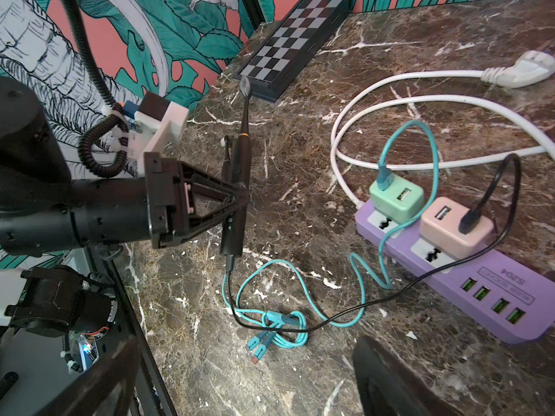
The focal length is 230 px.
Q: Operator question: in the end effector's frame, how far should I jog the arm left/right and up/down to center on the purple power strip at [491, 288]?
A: 20.3 cm to the right; 4.9 cm down.
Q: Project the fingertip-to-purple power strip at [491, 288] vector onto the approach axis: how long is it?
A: 8.6 cm.
